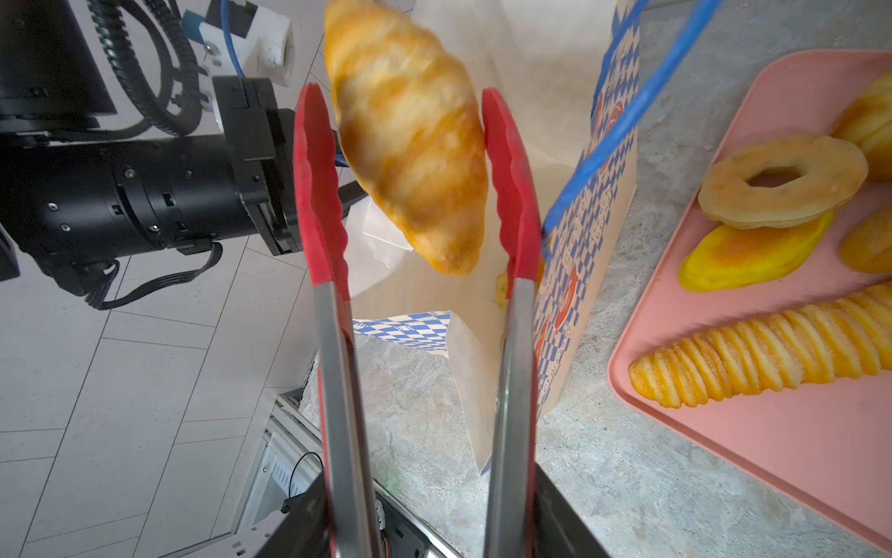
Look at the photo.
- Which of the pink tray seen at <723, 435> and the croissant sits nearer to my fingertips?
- The croissant
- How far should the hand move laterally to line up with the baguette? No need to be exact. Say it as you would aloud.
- Right by twenty-nine centimetres
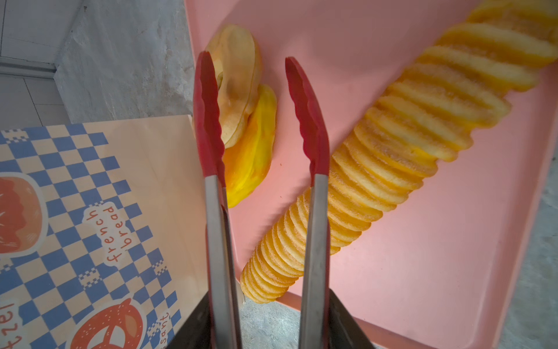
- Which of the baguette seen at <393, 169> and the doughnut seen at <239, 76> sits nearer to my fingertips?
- The baguette
